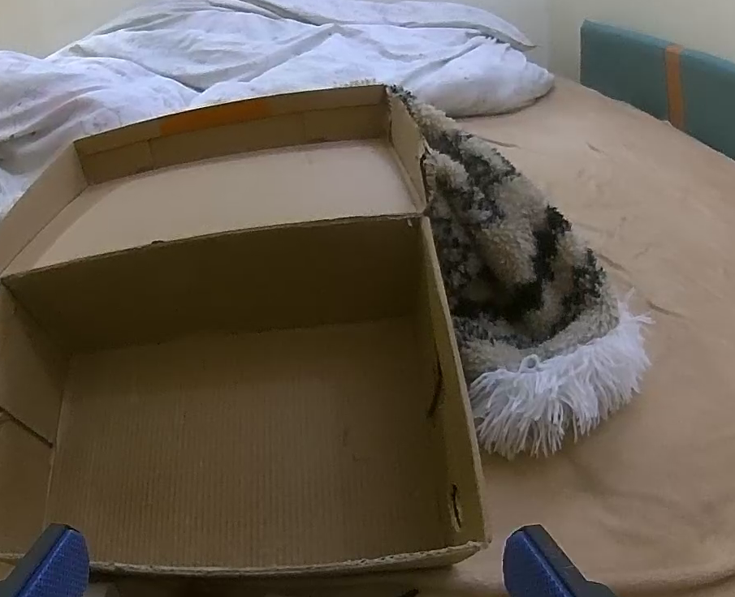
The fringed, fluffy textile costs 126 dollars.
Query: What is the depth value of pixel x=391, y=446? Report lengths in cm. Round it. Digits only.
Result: 31
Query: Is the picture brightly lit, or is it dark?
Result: Fairly bright, with soft light
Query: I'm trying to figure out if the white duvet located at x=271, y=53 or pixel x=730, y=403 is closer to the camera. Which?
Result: pixel x=730, y=403
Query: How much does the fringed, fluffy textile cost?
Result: It costs 126 dollars.
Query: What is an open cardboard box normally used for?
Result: It is used for storing or carrying things.
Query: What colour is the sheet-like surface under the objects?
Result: Tan or light peach
